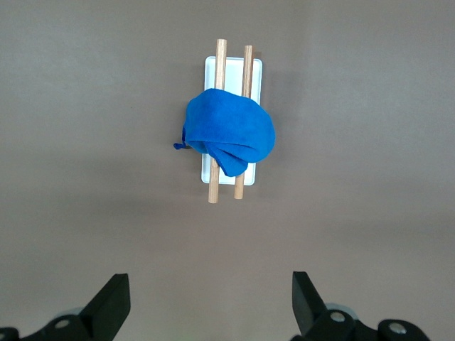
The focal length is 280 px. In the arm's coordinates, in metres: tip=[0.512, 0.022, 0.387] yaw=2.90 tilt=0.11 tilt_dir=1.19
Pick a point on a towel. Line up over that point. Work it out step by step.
Towel: pixel (228, 127)
Going straight down, the gripper lands at: (227, 165)
Error right in the image ≈ 0.006 m
Error up in the image ≈ 0.079 m
Image right, in the arm's axes = (cos(yaw), sin(yaw)) = (cos(2.90), sin(2.90)) = (-0.971, 0.239)
Image up, in the arm's axes = (-sin(yaw), cos(yaw)) = (-0.239, -0.971)
Move = error right · image right + error up · image up = 0.006 · (-0.971, 0.239) + 0.079 · (-0.239, -0.971) = (-0.025, -0.075) m
New position = tip + move = (0.512, 0.022) + (-0.025, -0.075) = (0.487, -0.053) m
Distance to move = √((-0.025)² + (-0.075)²) = 0.079 m
Lined up to begin with (within 0.02 m)? 0.079 ≥ 0.02, so no
